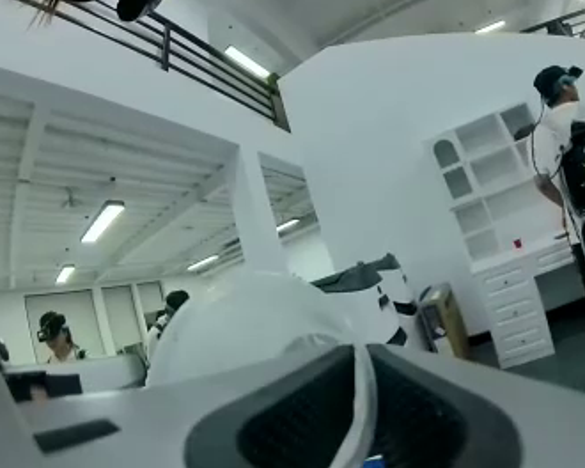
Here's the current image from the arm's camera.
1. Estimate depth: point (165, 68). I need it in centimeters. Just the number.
192.7
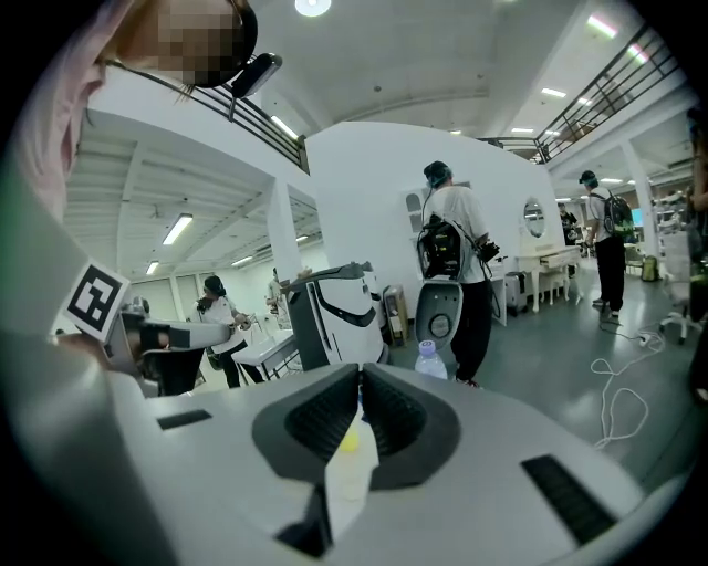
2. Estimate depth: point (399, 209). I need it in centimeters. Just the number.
218.3
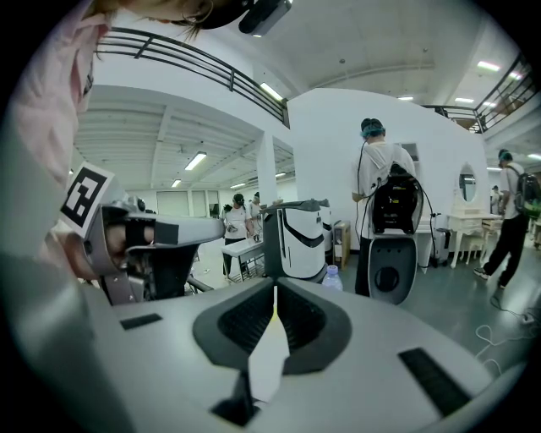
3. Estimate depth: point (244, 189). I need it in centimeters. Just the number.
590.2
